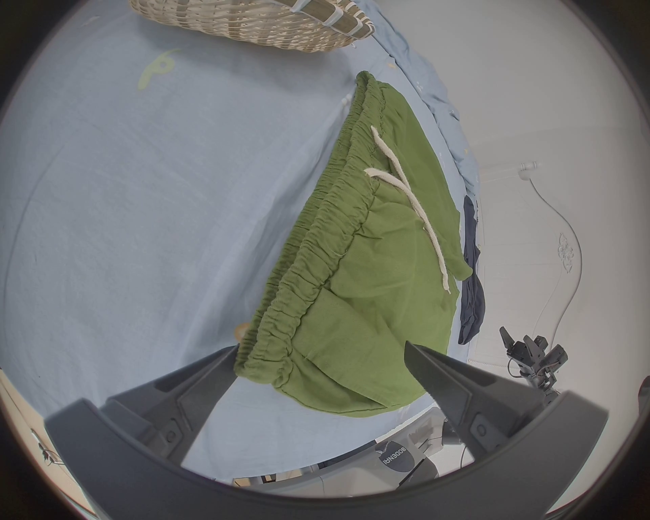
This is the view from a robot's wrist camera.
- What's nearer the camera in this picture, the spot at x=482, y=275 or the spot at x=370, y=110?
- The spot at x=370, y=110.
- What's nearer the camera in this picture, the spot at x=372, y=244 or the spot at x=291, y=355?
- The spot at x=291, y=355.
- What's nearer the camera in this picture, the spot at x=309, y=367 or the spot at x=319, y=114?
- The spot at x=309, y=367.
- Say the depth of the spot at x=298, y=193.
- About 0.12 m.
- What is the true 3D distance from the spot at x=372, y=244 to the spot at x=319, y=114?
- About 0.13 m.
